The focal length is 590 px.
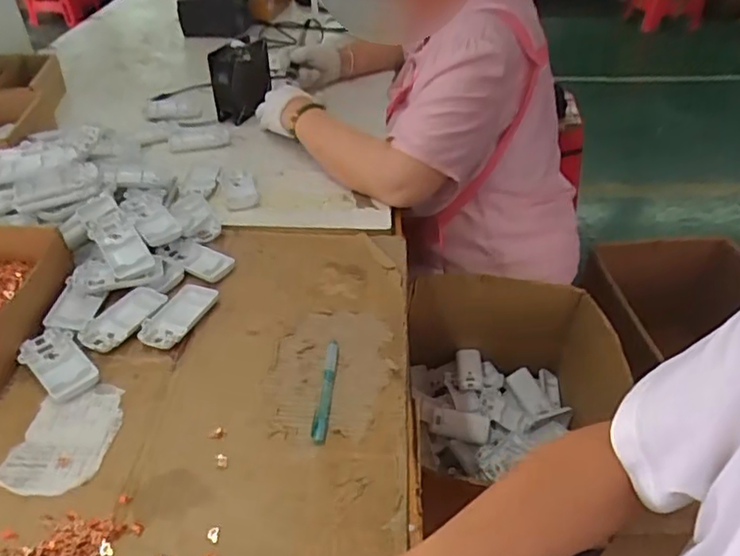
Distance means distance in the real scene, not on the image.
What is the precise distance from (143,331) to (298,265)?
0.637 ft

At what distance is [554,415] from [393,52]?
673 millimetres

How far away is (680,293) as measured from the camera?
4.691ft

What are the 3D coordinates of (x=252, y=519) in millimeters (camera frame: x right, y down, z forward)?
(-93, 192, 469)

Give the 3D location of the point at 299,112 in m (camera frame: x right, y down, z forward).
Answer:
(-0.101, -0.237, 0.845)

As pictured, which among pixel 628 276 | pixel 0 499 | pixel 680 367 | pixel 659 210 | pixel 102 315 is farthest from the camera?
pixel 659 210

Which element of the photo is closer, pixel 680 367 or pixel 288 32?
pixel 680 367

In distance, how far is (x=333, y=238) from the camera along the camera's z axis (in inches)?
29.64

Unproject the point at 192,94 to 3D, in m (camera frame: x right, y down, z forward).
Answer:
(-0.303, -0.313, 1.010)

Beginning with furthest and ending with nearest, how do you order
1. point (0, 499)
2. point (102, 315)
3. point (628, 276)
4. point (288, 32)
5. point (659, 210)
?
point (659, 210) → point (628, 276) → point (288, 32) → point (102, 315) → point (0, 499)

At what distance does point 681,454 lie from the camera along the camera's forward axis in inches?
14.36

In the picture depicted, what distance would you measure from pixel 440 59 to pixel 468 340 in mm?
436

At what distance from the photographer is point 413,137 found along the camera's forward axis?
0.77 meters

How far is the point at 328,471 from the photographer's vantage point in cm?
50.4

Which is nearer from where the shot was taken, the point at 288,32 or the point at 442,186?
the point at 442,186

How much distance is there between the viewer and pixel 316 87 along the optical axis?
1056 mm

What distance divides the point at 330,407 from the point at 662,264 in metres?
1.10

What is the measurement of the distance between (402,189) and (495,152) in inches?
6.93

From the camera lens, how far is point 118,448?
518mm

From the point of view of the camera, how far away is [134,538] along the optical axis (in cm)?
45.4

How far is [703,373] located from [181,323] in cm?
48.7

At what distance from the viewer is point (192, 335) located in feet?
2.01

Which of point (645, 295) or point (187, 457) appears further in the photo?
point (645, 295)
